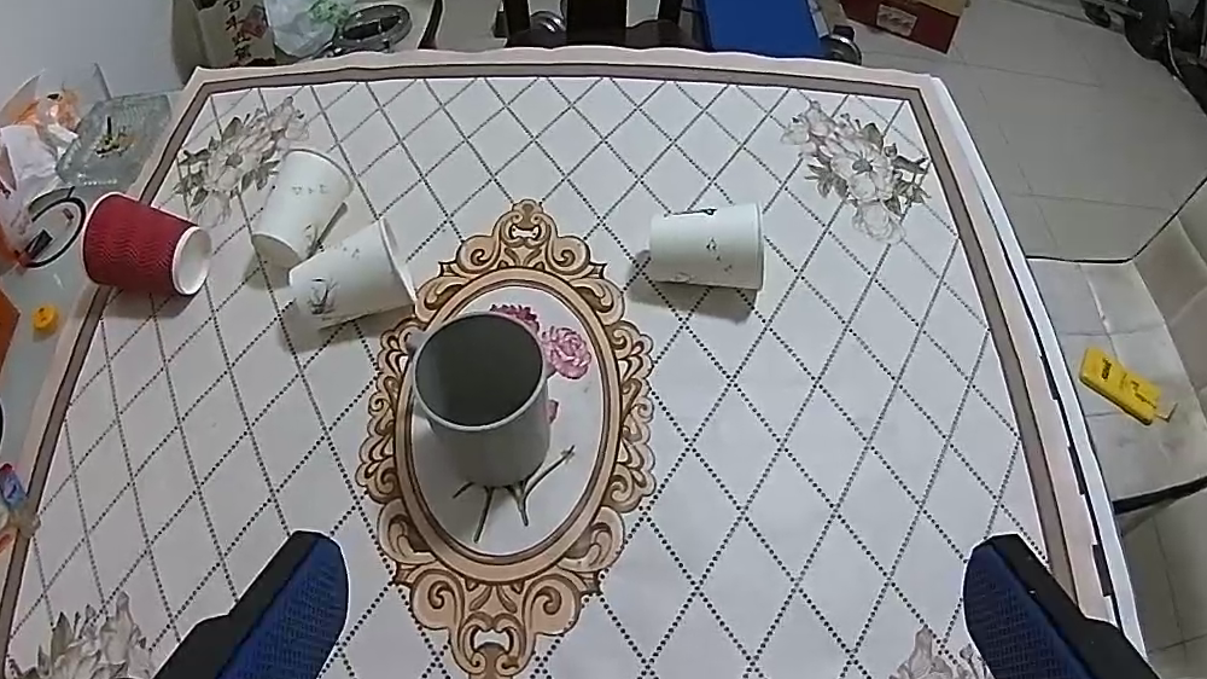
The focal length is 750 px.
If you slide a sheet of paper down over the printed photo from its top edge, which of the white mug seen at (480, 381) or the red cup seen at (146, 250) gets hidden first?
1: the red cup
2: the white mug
1

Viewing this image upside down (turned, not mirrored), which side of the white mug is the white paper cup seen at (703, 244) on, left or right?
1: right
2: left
2

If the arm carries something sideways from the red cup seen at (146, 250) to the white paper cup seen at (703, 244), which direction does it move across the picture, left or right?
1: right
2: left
1

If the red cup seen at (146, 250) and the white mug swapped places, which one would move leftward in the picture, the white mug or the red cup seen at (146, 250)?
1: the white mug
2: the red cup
1

